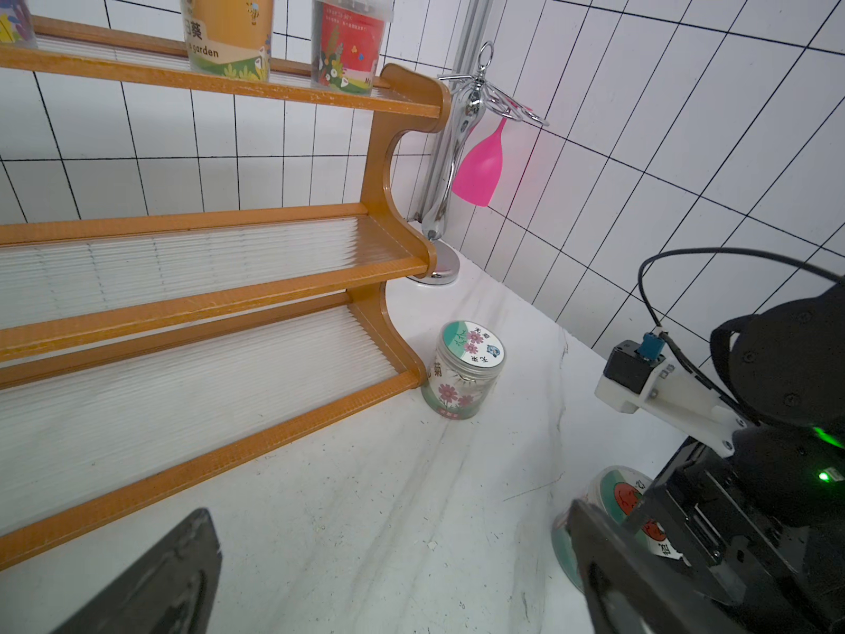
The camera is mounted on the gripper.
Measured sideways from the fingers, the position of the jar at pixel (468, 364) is 9.2 centimetres right.
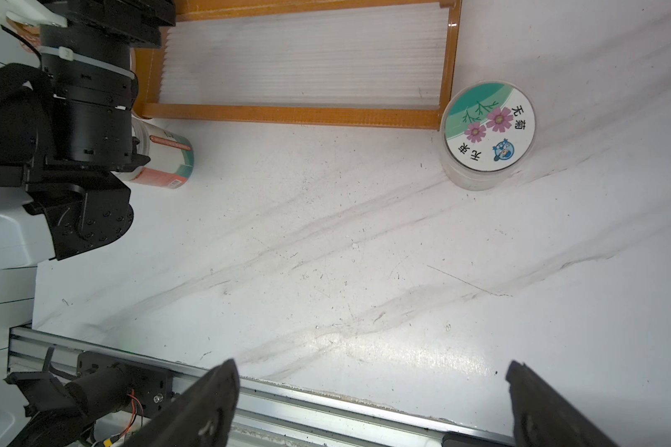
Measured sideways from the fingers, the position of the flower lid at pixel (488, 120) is 10.4 centimetres right.
